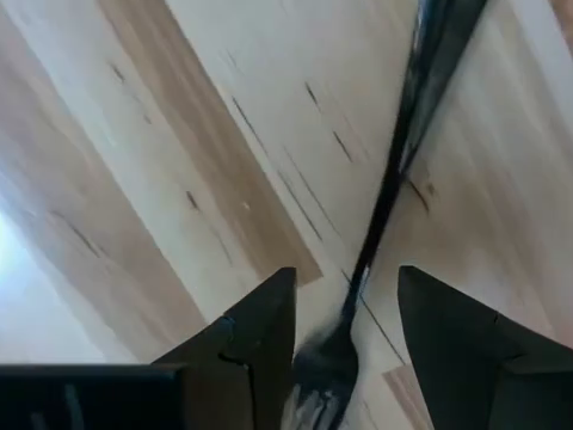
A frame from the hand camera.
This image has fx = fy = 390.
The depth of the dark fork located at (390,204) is 0.116 metres.
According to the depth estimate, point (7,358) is 0.157 metres from the camera.
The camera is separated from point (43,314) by 0.149 metres.
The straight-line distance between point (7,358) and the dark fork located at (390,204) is 0.158 metres.
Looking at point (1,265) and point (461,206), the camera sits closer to point (461,206).
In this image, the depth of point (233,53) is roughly 0.115 metres.
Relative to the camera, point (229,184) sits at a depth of 0.124 metres.
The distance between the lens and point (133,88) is 0.123 metres.
